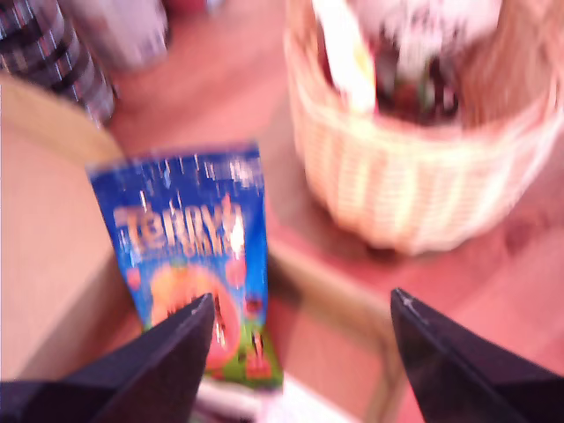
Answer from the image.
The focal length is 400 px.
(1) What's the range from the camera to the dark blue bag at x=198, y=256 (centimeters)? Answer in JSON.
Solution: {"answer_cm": 25}
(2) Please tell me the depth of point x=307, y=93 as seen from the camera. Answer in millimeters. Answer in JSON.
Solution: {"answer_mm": 240}
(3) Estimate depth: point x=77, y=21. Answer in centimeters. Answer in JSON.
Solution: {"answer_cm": 37}
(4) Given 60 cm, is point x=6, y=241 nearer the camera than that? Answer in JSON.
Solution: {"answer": true}
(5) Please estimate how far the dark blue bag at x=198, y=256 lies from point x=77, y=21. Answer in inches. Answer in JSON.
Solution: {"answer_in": 11}
